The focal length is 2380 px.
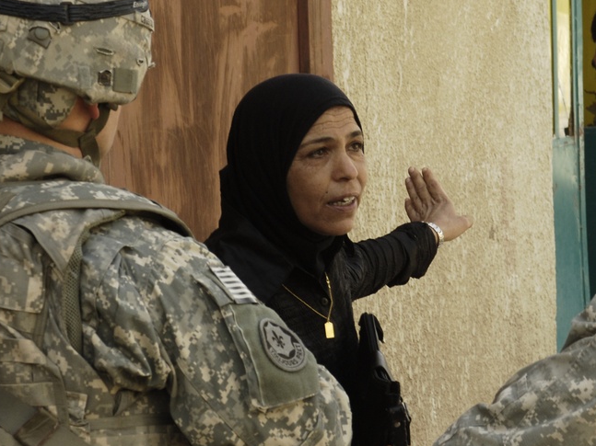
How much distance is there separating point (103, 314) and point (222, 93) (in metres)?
3.29

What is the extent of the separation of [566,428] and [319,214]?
1079 mm

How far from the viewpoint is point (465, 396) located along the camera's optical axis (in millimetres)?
9637

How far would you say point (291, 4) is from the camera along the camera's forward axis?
771 centimetres

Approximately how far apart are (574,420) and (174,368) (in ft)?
3.93

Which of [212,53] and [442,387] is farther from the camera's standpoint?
[442,387]

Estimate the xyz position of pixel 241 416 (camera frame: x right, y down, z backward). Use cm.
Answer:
(-9, 32, -393)

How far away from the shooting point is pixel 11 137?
13.4ft

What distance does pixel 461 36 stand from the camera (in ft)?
31.7

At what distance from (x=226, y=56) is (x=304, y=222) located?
154 cm

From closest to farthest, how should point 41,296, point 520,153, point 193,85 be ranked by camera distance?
point 41,296
point 193,85
point 520,153

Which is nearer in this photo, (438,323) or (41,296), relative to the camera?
(41,296)

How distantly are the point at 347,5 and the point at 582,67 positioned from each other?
4.62 meters

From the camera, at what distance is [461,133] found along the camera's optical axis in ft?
31.6

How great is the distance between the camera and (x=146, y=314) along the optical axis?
3.85 metres

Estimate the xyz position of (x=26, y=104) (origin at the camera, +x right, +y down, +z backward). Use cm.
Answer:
(-46, -20, -406)

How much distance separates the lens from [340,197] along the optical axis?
18.7ft

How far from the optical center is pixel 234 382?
3.93 metres

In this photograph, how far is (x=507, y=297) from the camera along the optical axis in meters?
10.3

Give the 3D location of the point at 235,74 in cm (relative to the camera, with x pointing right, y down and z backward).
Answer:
(-19, -45, -721)

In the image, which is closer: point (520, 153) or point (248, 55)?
point (248, 55)

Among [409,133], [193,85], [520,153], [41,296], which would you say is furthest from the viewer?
[520,153]

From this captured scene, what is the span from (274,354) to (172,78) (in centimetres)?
292
